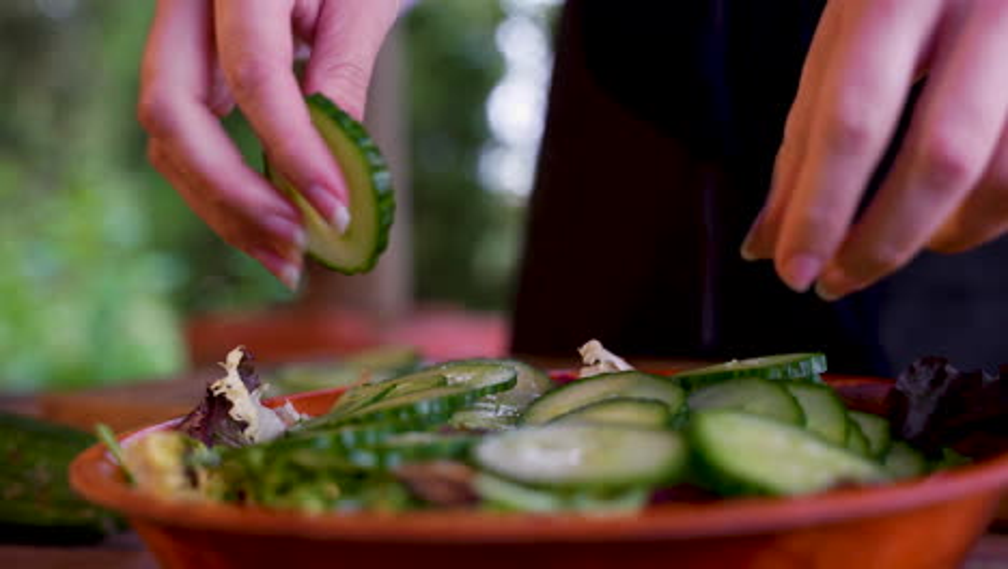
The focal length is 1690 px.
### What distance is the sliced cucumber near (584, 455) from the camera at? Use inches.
15.9

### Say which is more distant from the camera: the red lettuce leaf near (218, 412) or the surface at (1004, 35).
red lettuce leaf near (218, 412)

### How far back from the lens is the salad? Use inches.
16.4

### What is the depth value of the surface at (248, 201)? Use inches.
20.9

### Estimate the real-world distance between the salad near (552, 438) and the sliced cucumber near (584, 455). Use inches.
0.6

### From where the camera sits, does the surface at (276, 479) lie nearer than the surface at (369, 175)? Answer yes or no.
yes

